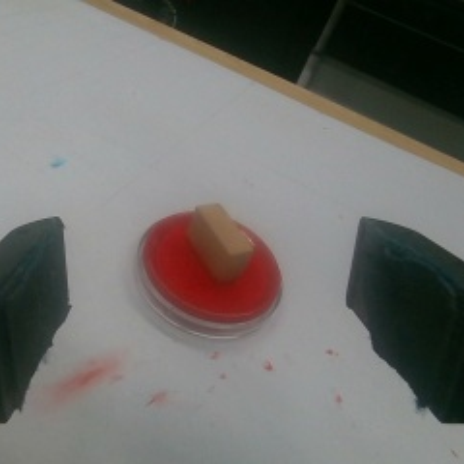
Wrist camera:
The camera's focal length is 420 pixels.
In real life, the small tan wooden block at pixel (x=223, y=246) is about four centimetres long.
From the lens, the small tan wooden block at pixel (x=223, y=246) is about twenty-one centimetres away.
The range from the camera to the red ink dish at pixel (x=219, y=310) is twenty centimetres.
